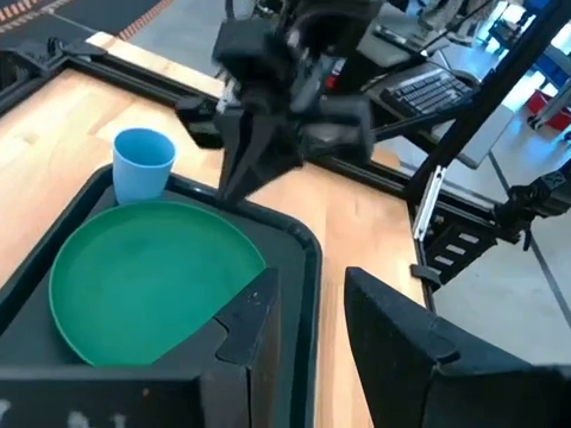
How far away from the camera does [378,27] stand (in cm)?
110.1

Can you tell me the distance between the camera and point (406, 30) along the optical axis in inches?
45.86

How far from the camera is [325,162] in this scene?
0.79 metres

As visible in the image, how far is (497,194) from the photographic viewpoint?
304.1 cm

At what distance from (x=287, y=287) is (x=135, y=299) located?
20.9 centimetres

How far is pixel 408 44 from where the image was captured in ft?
3.60

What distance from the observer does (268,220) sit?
625 millimetres

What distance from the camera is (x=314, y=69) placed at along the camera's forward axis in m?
0.33

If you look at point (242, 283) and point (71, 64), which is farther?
point (71, 64)

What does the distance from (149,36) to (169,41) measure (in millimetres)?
132

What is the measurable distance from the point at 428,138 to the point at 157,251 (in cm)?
72.3

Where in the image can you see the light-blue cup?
[143, 161]

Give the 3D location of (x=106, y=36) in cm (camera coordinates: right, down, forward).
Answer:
(-38.4, -38.1, 81.5)

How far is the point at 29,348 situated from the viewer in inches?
14.84

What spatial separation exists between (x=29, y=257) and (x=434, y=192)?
2.244 feet

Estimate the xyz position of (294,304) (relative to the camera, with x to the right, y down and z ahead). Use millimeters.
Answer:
(12, 128, 540)

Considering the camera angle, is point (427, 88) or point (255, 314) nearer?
point (255, 314)

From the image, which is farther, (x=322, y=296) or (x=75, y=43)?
(x=75, y=43)
